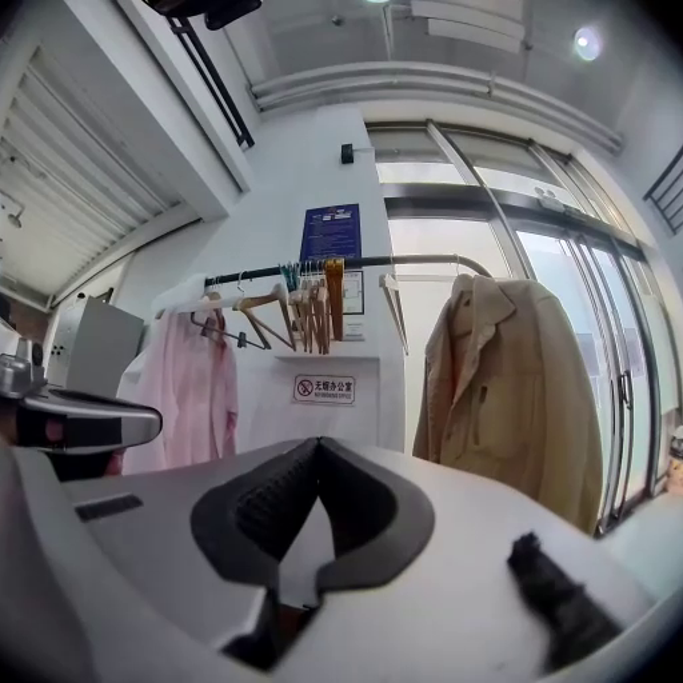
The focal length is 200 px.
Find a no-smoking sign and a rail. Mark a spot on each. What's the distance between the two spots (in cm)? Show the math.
No-smoking sign: pixel (327, 388), depth ≈ 78.6 cm
Rail: pixel (408, 260), depth ≈ 50.5 cm
Gap in the image plane ≈ 46.4 cm
Depth gap = 78.6 - 50.5 = 28.1 cm
Straight-line distance = sqrt(gap in the image plane^2 + depth gap^2) = sqrt(46.4^2 + 28.1^2) = 54.2 cm
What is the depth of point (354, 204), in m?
1.029
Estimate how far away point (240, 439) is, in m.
0.808
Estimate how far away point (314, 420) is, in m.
0.762
